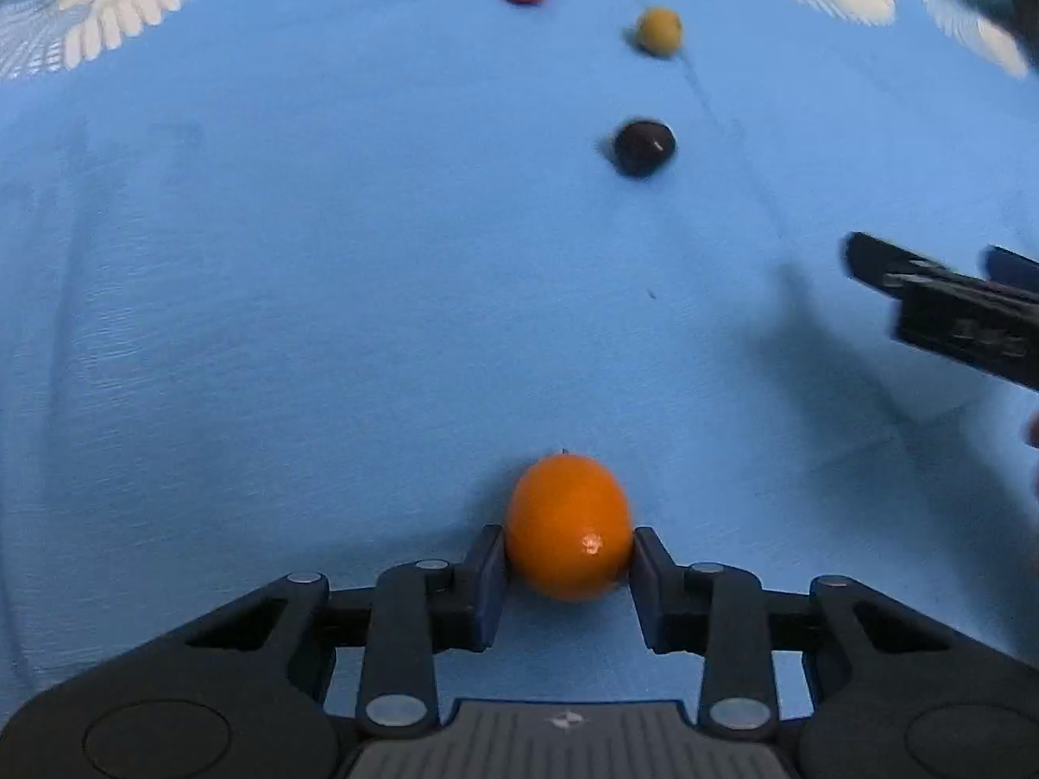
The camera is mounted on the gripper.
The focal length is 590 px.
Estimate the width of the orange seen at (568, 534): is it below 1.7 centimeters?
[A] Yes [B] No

[B]

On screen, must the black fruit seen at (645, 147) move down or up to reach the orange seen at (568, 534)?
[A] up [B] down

[B]

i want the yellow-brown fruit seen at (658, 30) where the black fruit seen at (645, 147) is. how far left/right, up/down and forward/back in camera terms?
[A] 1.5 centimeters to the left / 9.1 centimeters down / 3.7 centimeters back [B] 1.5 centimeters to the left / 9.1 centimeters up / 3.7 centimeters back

[A]

